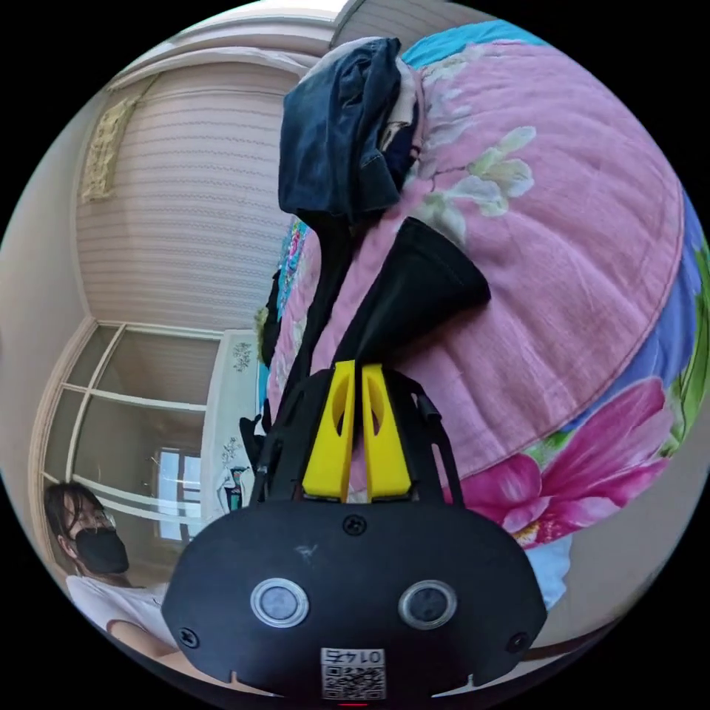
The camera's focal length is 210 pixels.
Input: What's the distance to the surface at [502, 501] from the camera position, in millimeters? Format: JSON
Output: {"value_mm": 96}
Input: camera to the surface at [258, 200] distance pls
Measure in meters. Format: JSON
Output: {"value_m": 1.220}
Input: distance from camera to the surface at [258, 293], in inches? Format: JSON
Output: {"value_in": 72.6}
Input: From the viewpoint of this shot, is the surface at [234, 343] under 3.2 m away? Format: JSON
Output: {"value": true}
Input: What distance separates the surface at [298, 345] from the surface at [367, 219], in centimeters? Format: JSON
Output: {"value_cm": 39.0}
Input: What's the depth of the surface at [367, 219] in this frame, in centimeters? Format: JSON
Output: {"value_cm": 23.7}
